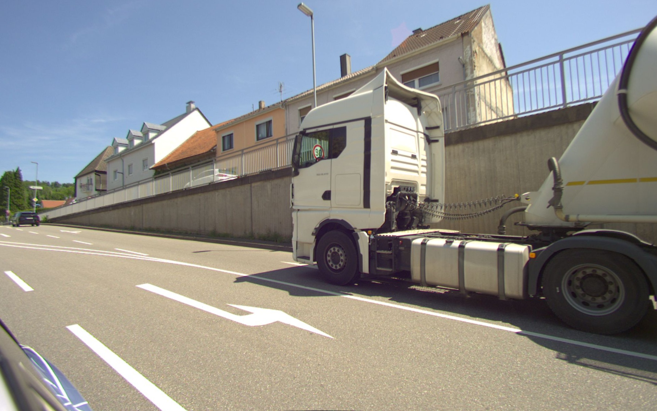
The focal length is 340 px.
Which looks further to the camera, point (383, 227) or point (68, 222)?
point (68, 222)

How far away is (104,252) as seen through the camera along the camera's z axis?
12415 millimetres

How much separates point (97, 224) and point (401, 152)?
103 feet

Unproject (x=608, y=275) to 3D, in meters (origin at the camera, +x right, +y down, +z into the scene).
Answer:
(3.37, 0.82, 4.04)

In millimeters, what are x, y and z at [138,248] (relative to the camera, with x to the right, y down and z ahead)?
(-7354, 1716, 13597)

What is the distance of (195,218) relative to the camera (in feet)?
59.7

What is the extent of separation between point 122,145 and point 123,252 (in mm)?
38052

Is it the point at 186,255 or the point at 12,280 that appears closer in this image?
the point at 12,280

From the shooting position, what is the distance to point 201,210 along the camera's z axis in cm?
1783

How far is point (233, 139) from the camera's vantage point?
3109cm

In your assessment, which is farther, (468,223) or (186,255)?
(186,255)

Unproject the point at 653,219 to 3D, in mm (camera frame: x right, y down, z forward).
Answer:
(3853, 172, 3986)

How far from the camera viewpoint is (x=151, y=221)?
21861 mm

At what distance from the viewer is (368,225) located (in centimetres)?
676

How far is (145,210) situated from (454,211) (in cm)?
2115

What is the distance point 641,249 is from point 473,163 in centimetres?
362

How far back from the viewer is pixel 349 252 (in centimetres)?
620

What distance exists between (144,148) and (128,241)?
81.7 feet

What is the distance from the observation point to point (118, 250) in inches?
510

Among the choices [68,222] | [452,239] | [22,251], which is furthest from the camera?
[68,222]

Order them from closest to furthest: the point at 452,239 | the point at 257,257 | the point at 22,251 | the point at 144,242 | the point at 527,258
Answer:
the point at 527,258 < the point at 452,239 < the point at 257,257 < the point at 22,251 < the point at 144,242

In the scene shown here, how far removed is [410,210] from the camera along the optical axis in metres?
5.51

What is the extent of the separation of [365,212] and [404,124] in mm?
1599
